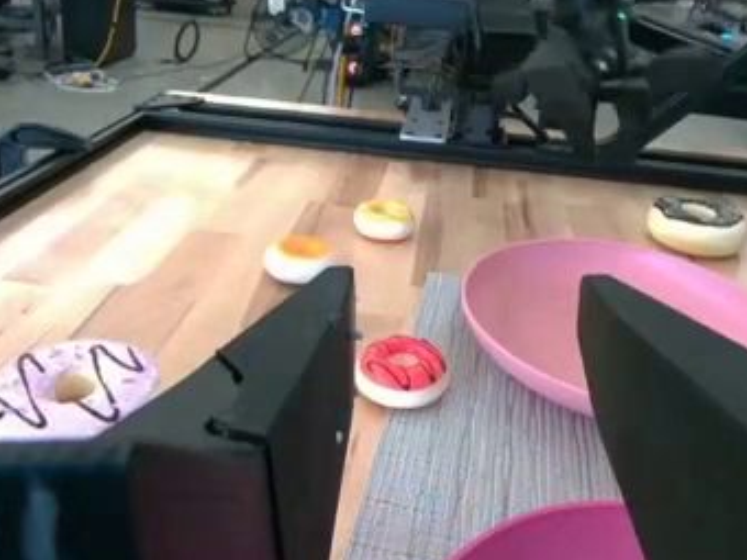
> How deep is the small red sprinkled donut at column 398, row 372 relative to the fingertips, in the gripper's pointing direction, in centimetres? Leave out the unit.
22.6
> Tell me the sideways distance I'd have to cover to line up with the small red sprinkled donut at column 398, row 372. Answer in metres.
left: 0.018
